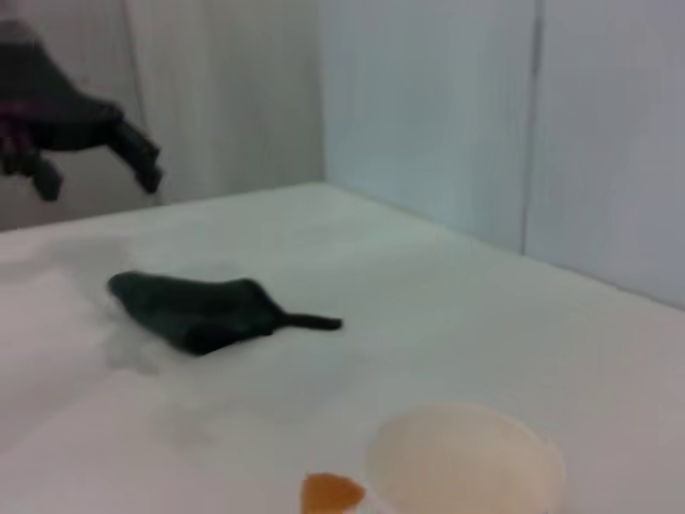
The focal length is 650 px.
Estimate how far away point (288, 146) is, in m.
1.26
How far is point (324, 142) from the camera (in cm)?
91.7
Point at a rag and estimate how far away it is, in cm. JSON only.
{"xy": [198, 311], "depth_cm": 49.1}
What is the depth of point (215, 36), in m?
1.27
